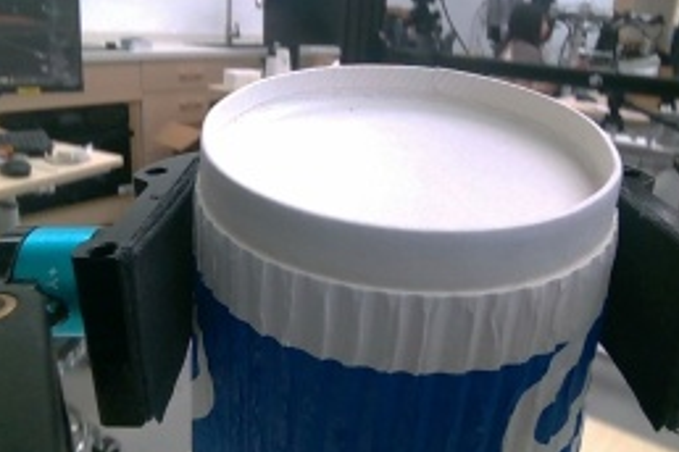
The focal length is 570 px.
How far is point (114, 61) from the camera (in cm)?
259.4
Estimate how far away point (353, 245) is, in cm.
6.3
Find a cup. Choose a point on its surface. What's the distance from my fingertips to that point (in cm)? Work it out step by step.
Where the fingertips would meet: at (383, 223), depth ~ 11.4 cm
Cup: at (396, 395), depth ~ 6.7 cm
Ahead = object depth - fingertip depth = 6.7 - 11.4 = -4.7 cm
Right of the fingertips ~ -0.2 cm
Down from the fingertips ~ 1.7 cm
Straight-line distance = sqrt(ahead**2 + right**2 + down**2) = sqrt((-4.7)**2 + (-0.2)**2 + 1.7**2) = 5.0 cm
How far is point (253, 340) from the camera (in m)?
0.07
